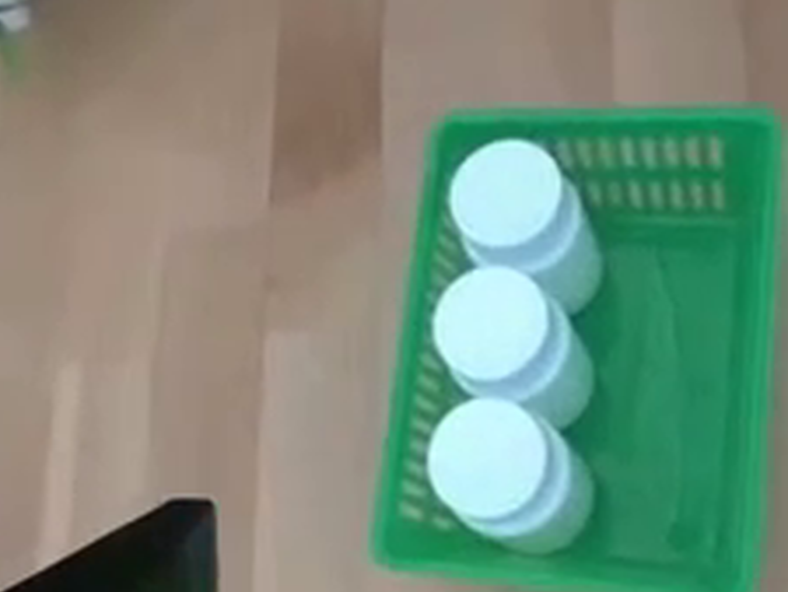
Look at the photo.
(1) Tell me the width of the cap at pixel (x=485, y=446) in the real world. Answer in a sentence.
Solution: To grasp the cap at pixel (x=485, y=446), the gripper must open about 3.5cm.
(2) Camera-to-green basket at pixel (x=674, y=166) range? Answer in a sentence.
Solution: The scene depth at the green basket at pixel (x=674, y=166) is 37.4cm.
